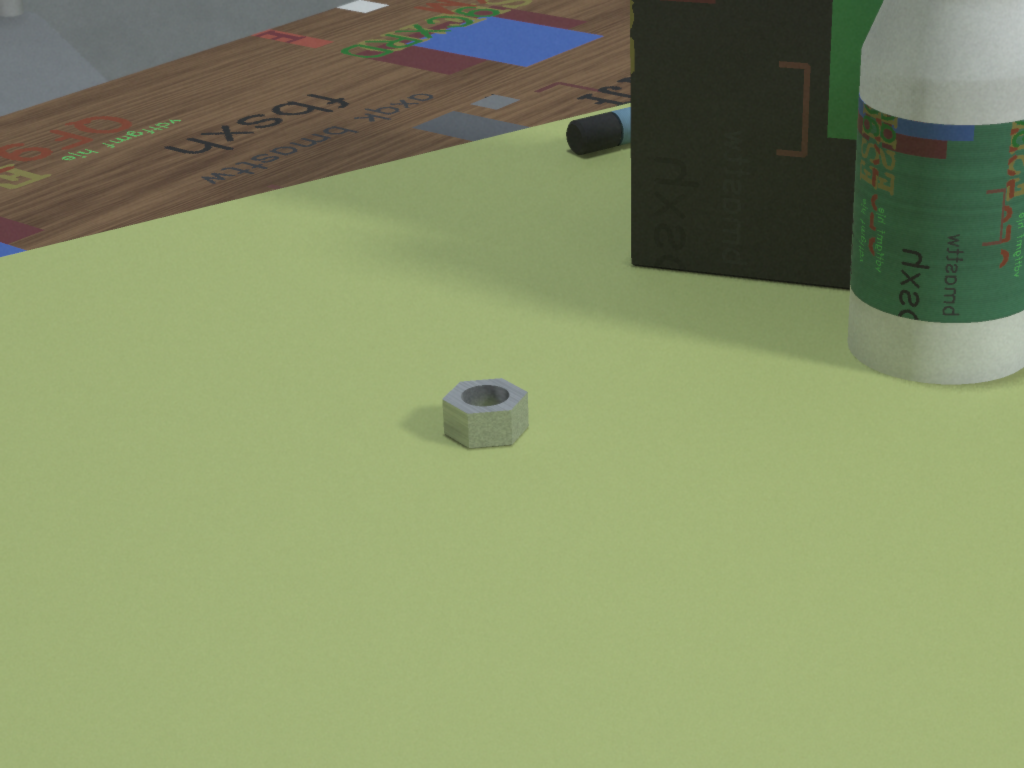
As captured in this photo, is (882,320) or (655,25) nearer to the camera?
(882,320)

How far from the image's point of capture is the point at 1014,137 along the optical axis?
0.410 meters

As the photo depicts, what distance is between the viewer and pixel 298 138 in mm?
609

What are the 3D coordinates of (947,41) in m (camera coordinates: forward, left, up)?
(0.403, -0.091, 0.071)

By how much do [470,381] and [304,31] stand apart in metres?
0.337

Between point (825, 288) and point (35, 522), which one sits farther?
point (825, 288)

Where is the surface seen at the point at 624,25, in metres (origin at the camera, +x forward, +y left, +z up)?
(0.718, -0.042, 0.133)

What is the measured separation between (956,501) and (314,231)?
0.215m

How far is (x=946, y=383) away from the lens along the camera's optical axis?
0.433 m

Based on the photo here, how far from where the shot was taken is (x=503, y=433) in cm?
41.1

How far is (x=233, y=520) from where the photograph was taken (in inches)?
15.24

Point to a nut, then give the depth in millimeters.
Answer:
(485, 413), 408 millimeters

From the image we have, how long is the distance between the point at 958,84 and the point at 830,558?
0.108m

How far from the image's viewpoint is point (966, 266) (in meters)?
0.420

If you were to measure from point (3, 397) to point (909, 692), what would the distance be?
0.730 feet

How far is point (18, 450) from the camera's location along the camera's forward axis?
1.371ft

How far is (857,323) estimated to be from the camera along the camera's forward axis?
0.443 meters

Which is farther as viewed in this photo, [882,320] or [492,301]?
[492,301]
